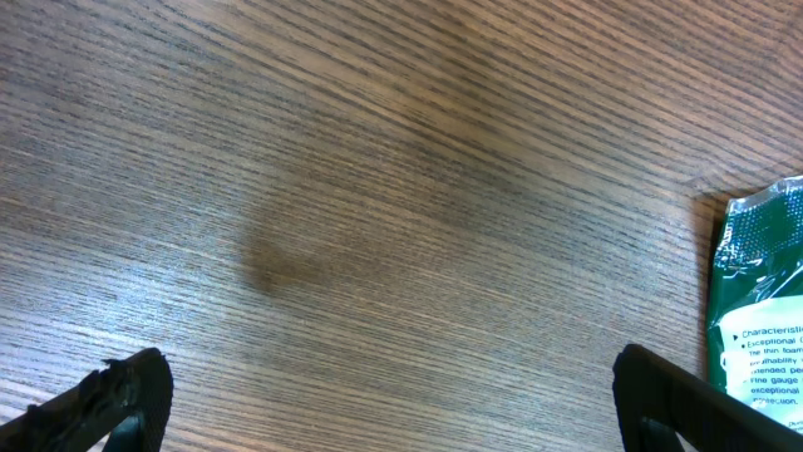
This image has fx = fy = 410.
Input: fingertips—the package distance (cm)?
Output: about 13.3 cm
